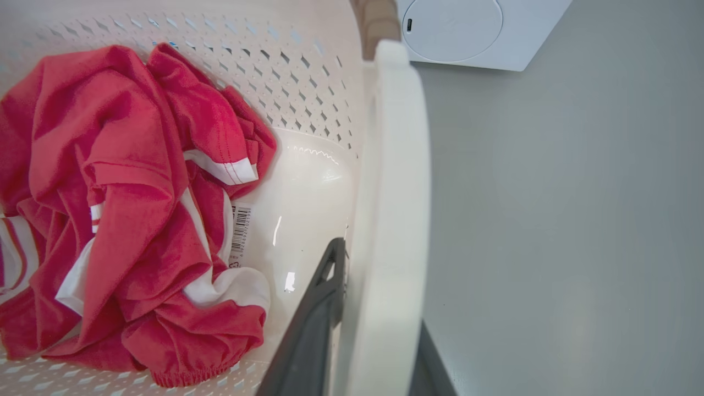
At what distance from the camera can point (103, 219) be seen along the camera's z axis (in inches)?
5.85

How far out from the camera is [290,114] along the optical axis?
0.178 m

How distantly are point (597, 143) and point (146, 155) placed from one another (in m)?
0.288

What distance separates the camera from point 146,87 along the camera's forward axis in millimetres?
157

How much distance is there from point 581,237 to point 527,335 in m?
0.073

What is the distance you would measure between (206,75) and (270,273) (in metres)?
0.137

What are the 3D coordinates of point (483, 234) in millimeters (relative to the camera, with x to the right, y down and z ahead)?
(92, 11, 191)

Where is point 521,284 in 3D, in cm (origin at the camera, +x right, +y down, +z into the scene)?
(11.3, 4.3, 18.1)

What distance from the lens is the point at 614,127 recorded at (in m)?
0.181

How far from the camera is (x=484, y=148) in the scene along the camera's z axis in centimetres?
20.0

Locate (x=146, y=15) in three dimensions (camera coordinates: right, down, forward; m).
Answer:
(-0.108, -0.107, 0.138)

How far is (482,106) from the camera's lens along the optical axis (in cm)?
20.5

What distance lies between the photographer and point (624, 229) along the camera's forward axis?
0.566 ft

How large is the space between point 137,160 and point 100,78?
0.056 m

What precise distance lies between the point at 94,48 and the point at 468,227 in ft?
0.864

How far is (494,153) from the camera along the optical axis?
0.648 ft

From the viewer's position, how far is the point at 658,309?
6.48 inches

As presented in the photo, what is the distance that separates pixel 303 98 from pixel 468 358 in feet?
0.654
